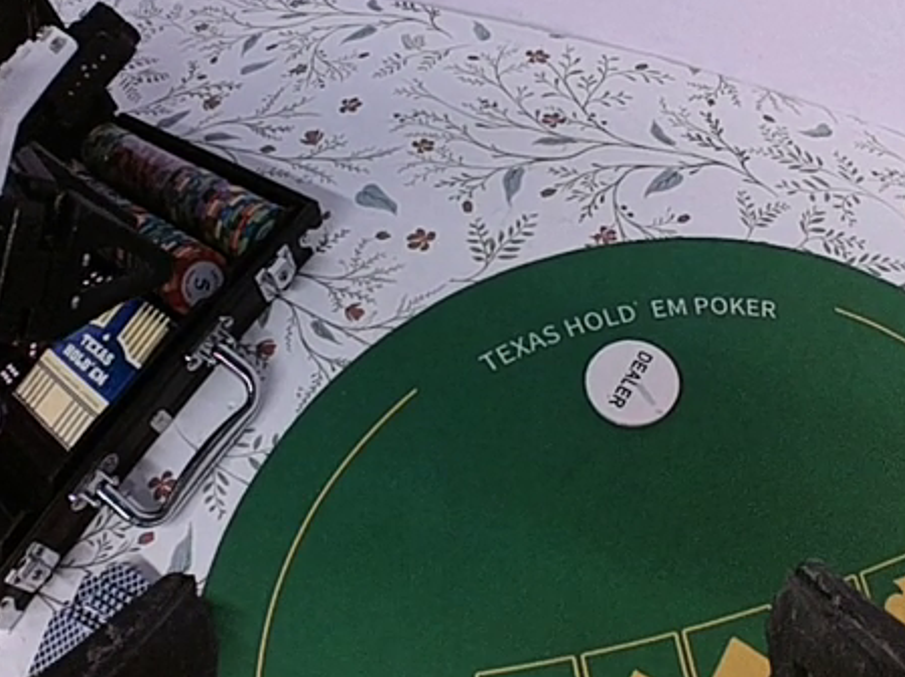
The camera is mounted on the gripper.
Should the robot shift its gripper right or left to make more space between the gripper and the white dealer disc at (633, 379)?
Left
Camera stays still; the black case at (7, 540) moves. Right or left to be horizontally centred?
Right
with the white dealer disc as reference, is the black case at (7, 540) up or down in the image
Down
